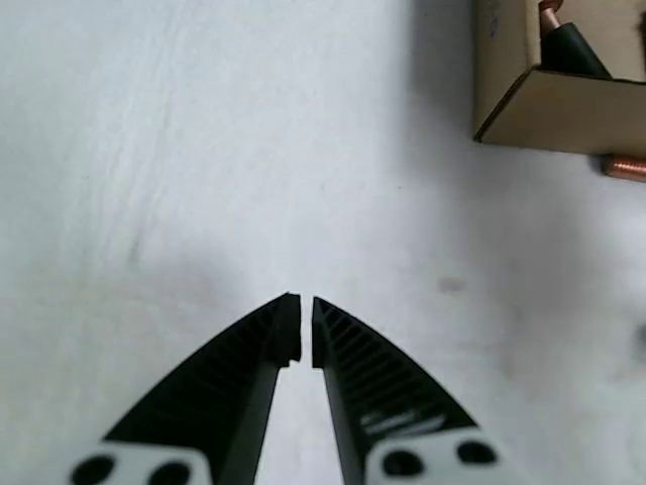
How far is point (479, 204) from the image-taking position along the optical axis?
7.48 inches

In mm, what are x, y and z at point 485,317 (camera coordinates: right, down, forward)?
(63, 29, 176)

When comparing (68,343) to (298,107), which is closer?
(68,343)

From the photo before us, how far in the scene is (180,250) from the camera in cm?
17.9

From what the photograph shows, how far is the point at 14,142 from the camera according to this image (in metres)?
0.19

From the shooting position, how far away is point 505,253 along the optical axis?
0.18 metres

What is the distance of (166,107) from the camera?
197mm

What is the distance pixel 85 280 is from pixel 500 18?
0.19m

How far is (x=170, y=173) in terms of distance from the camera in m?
0.19

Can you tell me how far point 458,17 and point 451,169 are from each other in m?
0.08

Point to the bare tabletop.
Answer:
(152, 153)

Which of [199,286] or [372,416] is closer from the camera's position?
[372,416]

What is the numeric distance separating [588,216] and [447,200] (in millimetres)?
59

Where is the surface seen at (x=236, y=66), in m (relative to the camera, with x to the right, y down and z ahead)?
(-0.039, -0.079, 0.205)

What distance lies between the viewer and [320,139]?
196 millimetres

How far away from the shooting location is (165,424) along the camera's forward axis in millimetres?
84

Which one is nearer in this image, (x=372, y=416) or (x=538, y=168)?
(x=372, y=416)

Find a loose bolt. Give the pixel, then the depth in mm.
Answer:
[627,167], 189 mm

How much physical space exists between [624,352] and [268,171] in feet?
0.51
